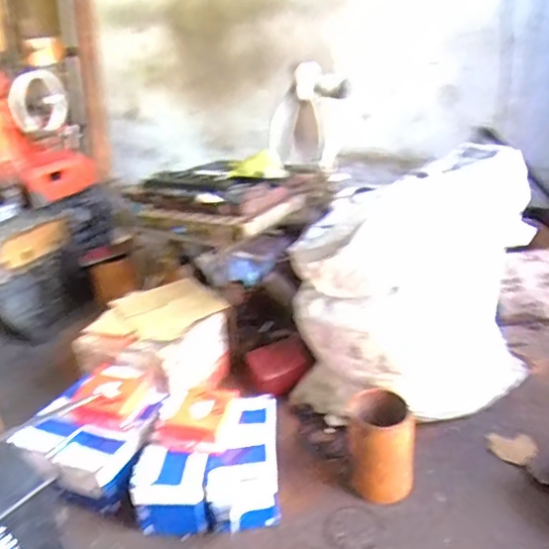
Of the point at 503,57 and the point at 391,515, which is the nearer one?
the point at 391,515

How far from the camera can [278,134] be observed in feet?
4.635

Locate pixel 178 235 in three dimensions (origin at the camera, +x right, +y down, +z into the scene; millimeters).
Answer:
(-210, -86, 1214)

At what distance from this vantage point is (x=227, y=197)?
1251 millimetres

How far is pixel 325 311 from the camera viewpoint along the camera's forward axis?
101.8cm

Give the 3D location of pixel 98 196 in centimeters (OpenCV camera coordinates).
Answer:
(-55.0, -24.3, 173.2)

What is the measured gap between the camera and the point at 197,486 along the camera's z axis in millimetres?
851

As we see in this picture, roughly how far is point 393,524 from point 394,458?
11.7 cm

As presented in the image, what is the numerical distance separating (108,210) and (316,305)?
0.973 meters

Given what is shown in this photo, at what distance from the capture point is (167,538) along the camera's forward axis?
87.1 cm

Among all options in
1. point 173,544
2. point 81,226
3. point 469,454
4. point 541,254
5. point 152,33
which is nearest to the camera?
point 173,544

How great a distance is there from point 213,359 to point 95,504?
15.80 inches

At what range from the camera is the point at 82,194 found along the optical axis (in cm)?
169.5

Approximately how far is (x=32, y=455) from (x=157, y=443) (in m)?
0.198

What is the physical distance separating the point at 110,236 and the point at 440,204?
3.530ft

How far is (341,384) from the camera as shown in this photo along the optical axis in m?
1.073

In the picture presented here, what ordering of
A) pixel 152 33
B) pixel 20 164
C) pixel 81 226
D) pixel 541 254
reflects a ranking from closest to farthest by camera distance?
pixel 541 254, pixel 20 164, pixel 81 226, pixel 152 33

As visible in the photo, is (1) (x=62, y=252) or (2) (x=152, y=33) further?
(2) (x=152, y=33)

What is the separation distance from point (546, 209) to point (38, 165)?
1.558 m

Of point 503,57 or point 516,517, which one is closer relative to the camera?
point 516,517

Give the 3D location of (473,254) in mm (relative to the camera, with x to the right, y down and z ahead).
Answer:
(418, -43, 1164)

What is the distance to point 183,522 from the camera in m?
0.885

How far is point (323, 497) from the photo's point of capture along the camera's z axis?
0.954 metres
